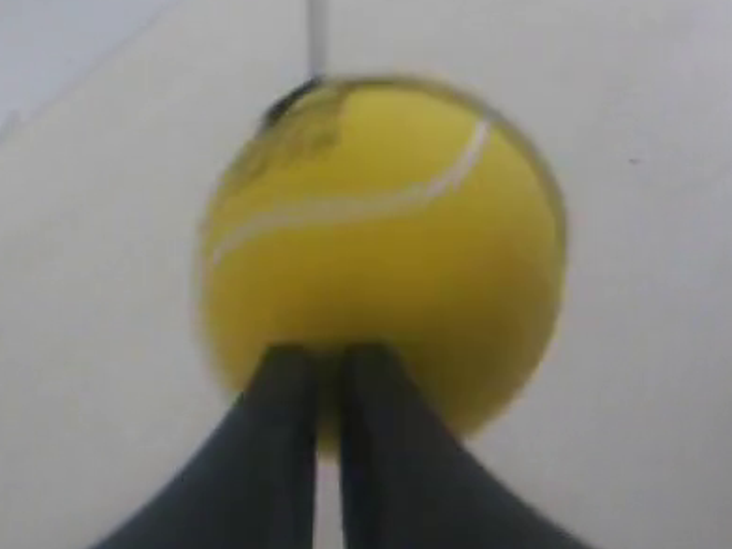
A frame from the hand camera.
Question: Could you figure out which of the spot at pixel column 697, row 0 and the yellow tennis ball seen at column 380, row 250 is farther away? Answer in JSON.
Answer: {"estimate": "spot at pixel column 697, row 0"}

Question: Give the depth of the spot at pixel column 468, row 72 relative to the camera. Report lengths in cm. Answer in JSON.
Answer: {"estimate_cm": 51.6}

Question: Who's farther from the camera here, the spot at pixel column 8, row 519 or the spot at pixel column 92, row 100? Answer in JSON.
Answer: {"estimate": "spot at pixel column 92, row 100"}

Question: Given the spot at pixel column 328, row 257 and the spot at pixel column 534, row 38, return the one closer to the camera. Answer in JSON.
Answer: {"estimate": "spot at pixel column 328, row 257"}

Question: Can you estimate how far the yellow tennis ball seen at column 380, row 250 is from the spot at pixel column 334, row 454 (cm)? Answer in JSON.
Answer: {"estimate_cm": 3.5}

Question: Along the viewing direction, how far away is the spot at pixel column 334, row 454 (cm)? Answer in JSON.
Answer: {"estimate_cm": 11.5}

